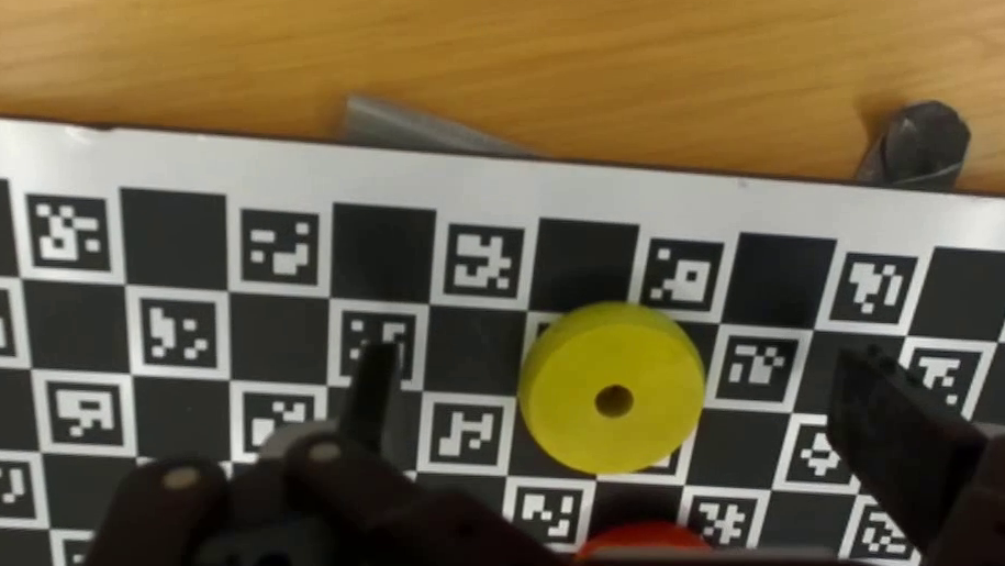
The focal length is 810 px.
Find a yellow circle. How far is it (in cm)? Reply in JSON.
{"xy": [612, 369], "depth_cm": 15.8}
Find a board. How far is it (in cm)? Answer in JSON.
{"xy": [134, 281], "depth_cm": 15.9}
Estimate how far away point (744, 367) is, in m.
0.17
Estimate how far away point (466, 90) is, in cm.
16.9
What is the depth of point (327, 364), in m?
0.17
